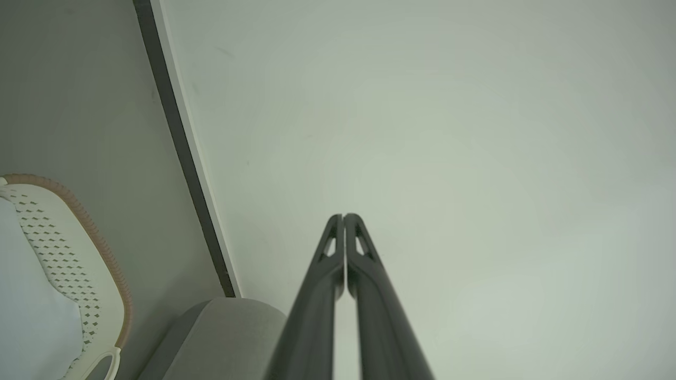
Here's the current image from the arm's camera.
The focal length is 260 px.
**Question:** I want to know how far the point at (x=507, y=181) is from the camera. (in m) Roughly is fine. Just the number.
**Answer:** 0.73

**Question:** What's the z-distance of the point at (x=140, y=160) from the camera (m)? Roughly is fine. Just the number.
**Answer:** 0.60

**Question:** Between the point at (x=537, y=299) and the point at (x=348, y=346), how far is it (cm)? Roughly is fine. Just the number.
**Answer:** 75

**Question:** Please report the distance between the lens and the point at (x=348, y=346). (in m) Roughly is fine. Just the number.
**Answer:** 1.07

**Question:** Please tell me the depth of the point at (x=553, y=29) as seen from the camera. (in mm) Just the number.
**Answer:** 549

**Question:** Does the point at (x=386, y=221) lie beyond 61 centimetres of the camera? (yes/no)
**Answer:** yes

